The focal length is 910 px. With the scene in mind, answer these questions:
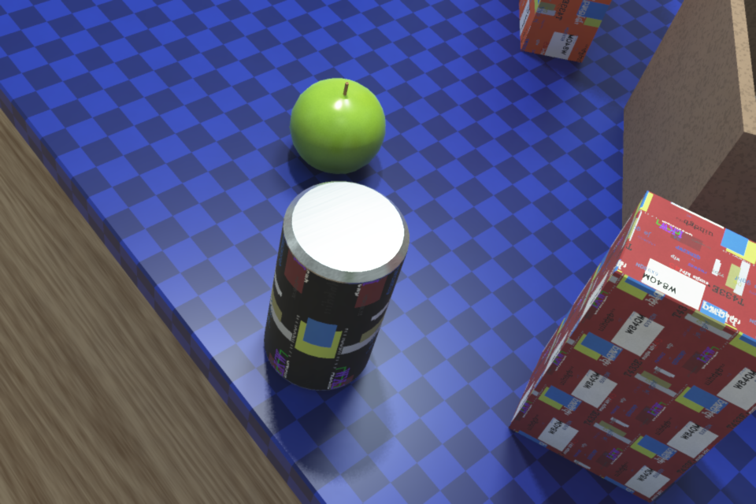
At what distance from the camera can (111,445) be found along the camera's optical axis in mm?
1194

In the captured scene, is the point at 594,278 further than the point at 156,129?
No

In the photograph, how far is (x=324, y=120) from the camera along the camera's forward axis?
60.4 cm

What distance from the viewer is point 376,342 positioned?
0.573m

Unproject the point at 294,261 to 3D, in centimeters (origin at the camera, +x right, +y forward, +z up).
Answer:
(-4.2, 45.8, -0.5)

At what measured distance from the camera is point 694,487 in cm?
55.4

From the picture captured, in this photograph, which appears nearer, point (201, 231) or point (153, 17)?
point (201, 231)

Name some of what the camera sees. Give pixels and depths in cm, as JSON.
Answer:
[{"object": "can", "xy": [332, 283], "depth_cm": 45.2}]

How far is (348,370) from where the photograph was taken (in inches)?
20.88

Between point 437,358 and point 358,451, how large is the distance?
0.083 metres

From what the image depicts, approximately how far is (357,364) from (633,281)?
0.583 feet

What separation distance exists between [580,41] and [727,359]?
39.9cm

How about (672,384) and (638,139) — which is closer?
(672,384)

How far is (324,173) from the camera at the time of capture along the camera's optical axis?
649 mm

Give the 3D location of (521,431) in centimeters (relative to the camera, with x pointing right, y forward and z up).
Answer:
(8.7, 55.0, -10.8)

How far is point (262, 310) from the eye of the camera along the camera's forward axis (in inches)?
22.49

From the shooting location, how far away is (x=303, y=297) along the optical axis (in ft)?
1.546

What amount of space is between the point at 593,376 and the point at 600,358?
1.6 centimetres
